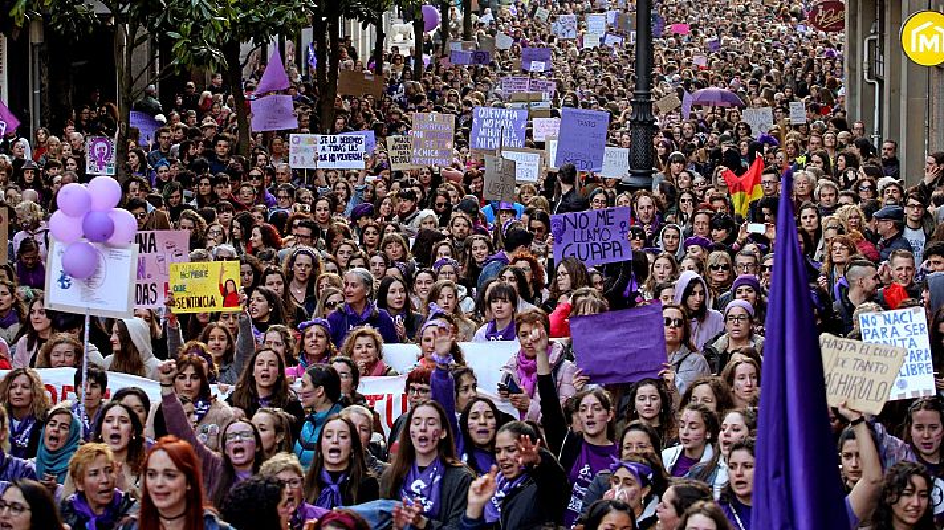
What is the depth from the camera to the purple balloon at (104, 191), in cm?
1131.2
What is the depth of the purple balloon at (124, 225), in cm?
1139.1
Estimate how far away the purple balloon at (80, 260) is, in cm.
1126.6
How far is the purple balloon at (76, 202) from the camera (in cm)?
1130.5
